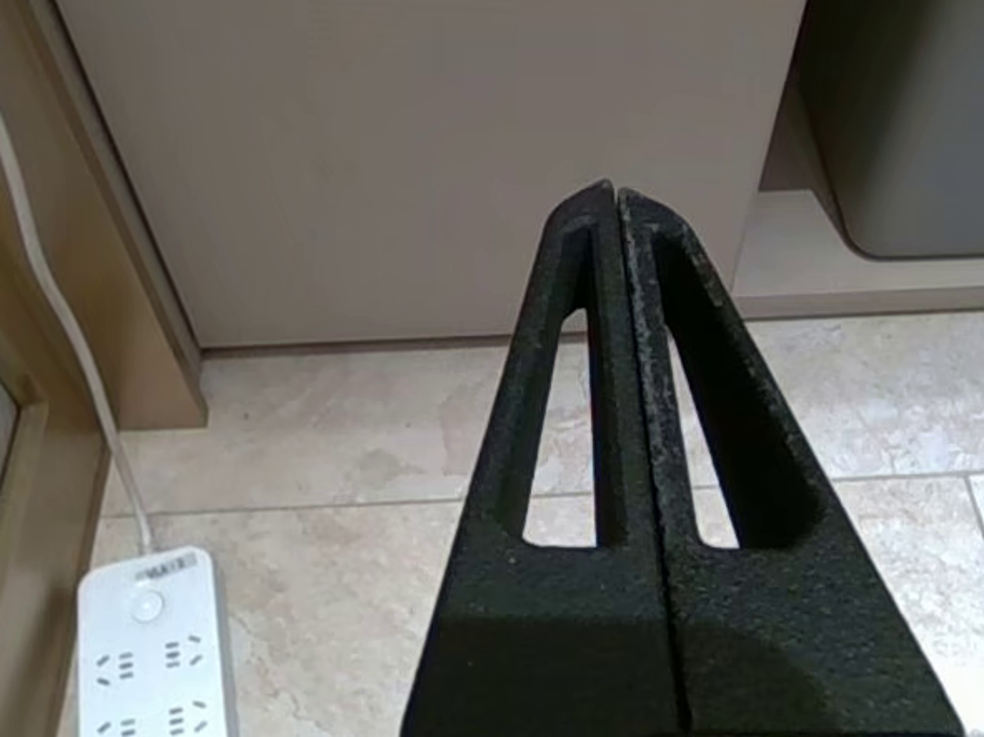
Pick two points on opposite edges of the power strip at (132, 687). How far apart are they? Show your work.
Actual size ~ 9.5 cm
Opposite edges: (79, 688), (229, 686)
Size in the image = sqrt((229 - 79)**2 + (688 - 686)**2) = 150 px
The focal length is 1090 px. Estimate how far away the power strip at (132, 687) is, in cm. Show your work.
Distance from the camera = focal length * actual size / size in the image = 1090 * 9.5 / 150 = 69.0 cm
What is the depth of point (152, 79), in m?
0.603
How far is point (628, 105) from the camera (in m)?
0.656
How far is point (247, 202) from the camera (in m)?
0.696
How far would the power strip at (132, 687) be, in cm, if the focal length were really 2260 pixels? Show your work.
Distance from the camera = focal length * actual size / size in the image = 2260 * 9.5 / 150 = 143.1 cm
